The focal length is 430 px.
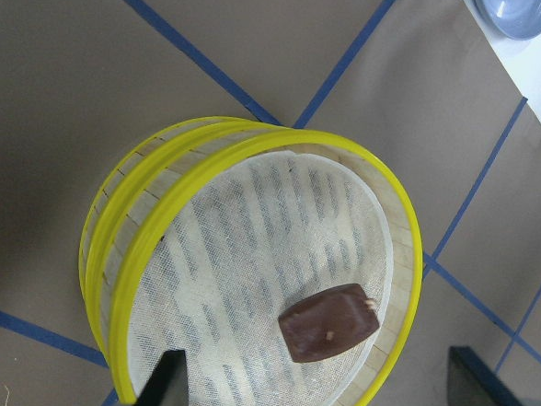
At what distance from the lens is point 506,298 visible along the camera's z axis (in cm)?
58.3

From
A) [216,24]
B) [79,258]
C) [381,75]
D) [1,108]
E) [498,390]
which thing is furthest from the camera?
[381,75]

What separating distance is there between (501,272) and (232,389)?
1.418 ft

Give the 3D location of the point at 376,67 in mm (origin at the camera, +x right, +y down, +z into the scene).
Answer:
(103, -132, 413)

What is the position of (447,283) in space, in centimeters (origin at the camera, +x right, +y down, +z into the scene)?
(21.8, 9.9, 52.0)

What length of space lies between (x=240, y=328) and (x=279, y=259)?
0.177 feet

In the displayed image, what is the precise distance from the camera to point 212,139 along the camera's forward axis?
0.27m

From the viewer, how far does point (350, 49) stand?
1.300ft

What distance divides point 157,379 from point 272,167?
0.562ft

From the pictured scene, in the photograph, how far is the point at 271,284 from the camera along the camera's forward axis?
0.30 m

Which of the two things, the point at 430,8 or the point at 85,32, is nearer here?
the point at 85,32

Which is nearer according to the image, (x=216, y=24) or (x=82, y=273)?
(x=82, y=273)

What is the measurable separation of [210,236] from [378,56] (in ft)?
0.85

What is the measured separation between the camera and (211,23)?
0.34 m

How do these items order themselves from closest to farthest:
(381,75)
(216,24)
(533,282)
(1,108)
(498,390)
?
(498,390) → (1,108) → (216,24) → (381,75) → (533,282)

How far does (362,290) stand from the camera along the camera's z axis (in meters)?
0.33

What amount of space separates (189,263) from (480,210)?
0.41 m

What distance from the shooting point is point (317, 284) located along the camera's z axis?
318mm

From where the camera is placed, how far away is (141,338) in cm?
25.9

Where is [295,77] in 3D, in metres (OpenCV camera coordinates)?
(0.022, -0.111, 0.377)

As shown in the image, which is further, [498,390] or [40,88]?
[40,88]

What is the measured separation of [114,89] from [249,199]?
13.4cm

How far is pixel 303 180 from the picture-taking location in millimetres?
293
